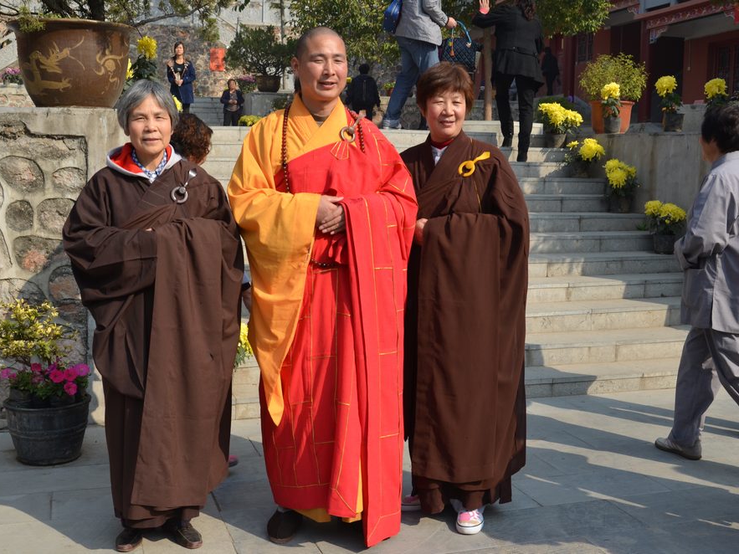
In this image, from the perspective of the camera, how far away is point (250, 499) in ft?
13.0

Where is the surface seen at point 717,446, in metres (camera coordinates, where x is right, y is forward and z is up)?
(1.90, 4.74, -0.92)

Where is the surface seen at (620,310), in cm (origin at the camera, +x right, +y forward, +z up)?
(190, 656, -26)

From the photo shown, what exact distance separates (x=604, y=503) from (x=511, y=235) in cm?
131

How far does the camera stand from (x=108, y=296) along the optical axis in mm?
3369

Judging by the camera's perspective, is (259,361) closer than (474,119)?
Yes

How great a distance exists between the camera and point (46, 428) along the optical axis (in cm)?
430

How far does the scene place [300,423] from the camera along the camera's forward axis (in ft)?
11.4

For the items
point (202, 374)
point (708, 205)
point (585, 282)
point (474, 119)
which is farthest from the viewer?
point (474, 119)

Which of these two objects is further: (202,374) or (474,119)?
(474,119)

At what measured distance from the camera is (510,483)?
376 cm

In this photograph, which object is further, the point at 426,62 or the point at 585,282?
the point at 426,62

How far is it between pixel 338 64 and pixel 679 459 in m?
2.71

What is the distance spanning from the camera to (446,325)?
11.7 feet

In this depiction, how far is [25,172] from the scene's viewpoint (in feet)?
15.5

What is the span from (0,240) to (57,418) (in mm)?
1102

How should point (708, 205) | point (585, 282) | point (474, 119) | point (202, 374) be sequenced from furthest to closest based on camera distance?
point (474, 119) → point (585, 282) → point (708, 205) → point (202, 374)

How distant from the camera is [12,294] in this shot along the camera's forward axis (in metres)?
4.78

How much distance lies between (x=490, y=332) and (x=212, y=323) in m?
1.12

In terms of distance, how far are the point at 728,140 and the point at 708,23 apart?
49.7 ft

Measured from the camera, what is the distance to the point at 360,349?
337cm

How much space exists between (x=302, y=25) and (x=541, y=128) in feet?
26.7

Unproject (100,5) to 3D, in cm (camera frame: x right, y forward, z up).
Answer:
(-160, 516, 161)
